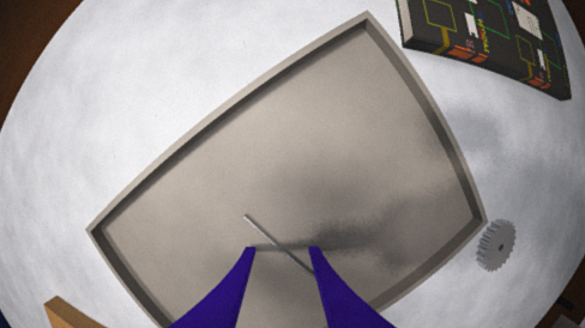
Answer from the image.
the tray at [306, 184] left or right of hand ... Right.
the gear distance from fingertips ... 6.3 inches.
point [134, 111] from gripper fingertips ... 5.2 inches.
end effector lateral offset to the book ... Right: 5.1 inches.
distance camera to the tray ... 5.3 inches.
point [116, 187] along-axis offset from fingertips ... 0.3 inches.
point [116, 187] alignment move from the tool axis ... Left: 4.7 inches, then up: 1.3 inches.
